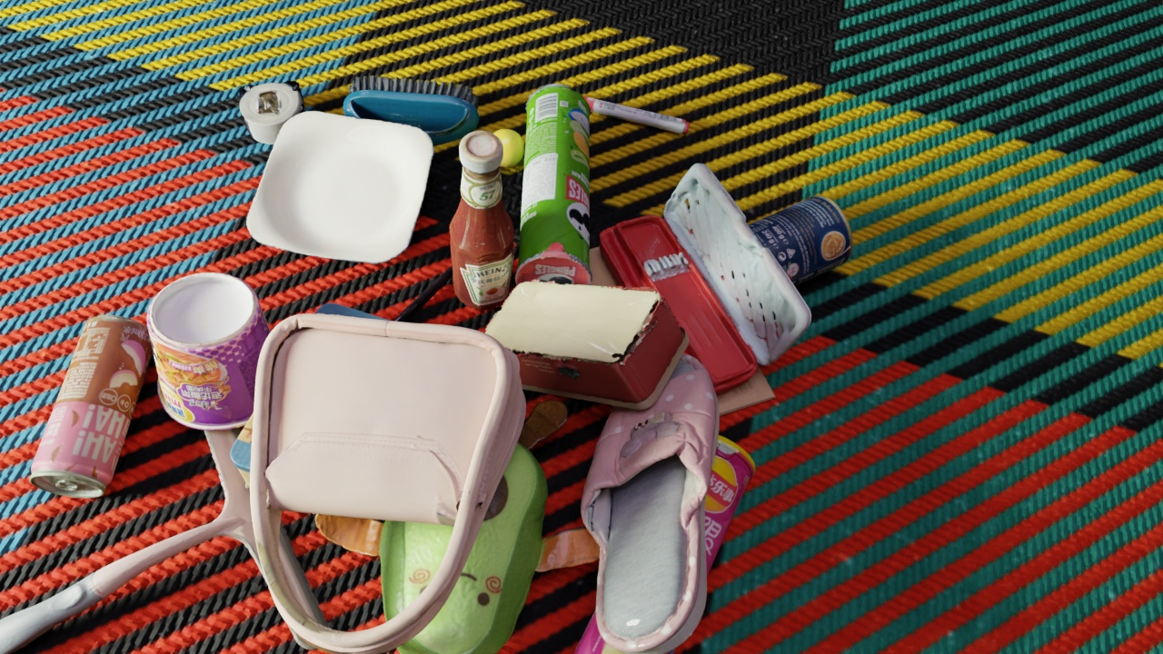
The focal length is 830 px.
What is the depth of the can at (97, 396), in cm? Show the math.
Edge pixels: (123, 317), (63, 495)
Physical size ~ 15.7 cm
Apparent size = sqrt((123 - 63)**2 + (495 - 317)**2) = 188 px
Depth = focal length * physical size / apparent size = 830 * 15.7 / 188 = 69.3 cm
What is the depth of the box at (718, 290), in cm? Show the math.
Edge pixels: (626, 220), (745, 381)
Physical size ~ 18.6 cm
Apparent size = sqrt((745 - 626)**2 + (381 - 220)**2) = 200 px
Depth = focal length * physical size / apparent size = 830 * 18.6 / 200 = 77.2 cm
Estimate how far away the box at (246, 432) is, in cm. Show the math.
Edge pixels: (356, 308), (233, 464)
Physical size ~ 16.9 cm
Apparent size = sqrt((356 - 233)**2 + (464 - 308)**2) = 199 px
Depth = focal length * physical size / apparent size = 830 * 16.9 / 199 = 70.5 cm
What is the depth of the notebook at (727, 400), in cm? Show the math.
Edge pixels: (598, 247), (747, 407)
Physical size ~ 21.2 cm
Apparent size = sqrt((747 - 598)**2 + (407 - 247)**2) = 219 px
Depth = focal length * physical size / apparent size = 830 * 21.2 / 219 = 80.3 cm
